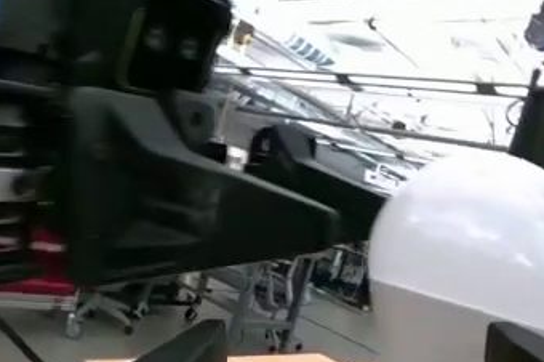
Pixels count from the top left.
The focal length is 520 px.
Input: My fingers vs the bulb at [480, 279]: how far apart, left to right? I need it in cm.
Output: right: 3.1 cm
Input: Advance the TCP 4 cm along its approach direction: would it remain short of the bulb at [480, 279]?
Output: no
